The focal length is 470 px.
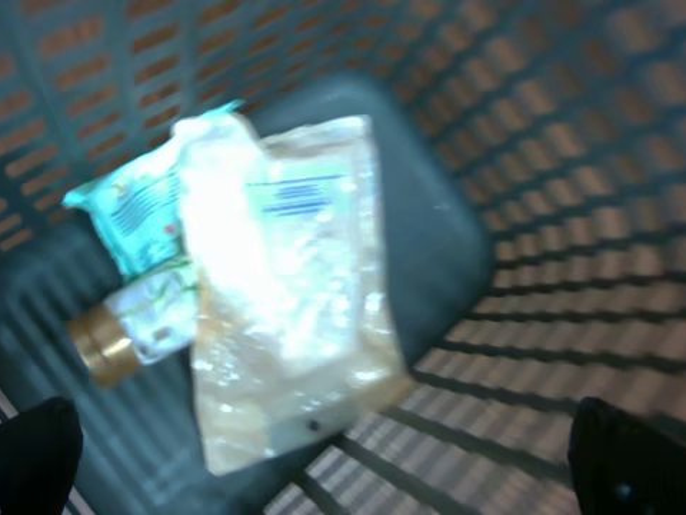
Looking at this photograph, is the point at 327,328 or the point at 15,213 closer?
the point at 15,213

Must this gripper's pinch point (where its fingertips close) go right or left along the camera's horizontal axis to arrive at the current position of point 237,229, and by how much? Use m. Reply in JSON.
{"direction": "left", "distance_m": 0.060}

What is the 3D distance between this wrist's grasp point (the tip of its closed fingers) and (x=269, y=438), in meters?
0.247

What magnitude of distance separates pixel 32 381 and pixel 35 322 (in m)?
0.037

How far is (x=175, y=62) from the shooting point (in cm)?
23.0

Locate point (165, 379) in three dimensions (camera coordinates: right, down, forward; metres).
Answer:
(-0.121, 0.083, 0.309)

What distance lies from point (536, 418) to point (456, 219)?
8.33 inches

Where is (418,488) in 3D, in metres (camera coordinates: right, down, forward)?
(0.038, 0.117, 0.236)

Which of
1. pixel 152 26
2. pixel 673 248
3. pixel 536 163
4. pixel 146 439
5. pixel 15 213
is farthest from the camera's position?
pixel 536 163

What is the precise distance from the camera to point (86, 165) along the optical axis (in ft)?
0.840

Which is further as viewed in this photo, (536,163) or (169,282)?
(536,163)

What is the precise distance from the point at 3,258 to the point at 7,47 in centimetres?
16.3

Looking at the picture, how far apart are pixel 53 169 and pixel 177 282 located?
9.2 cm

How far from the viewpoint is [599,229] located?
32.3 cm

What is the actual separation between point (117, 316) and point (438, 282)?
249mm

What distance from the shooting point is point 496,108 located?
33.7 cm

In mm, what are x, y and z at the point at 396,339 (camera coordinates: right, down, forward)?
(42, 65, 370)

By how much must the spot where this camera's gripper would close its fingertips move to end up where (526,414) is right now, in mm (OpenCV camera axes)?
(100, 46, 146)

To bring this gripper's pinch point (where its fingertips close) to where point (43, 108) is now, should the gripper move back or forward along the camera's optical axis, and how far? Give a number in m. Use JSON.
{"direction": "forward", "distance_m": 0.101}

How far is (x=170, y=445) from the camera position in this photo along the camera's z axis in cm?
30.2

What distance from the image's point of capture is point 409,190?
1.326 ft

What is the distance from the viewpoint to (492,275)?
0.401 metres

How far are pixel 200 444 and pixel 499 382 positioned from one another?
0.650ft

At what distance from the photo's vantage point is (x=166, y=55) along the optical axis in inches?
8.70

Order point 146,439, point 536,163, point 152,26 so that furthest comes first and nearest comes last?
point 536,163 → point 146,439 → point 152,26

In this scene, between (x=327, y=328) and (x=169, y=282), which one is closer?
(x=169, y=282)

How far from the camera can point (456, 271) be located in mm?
403
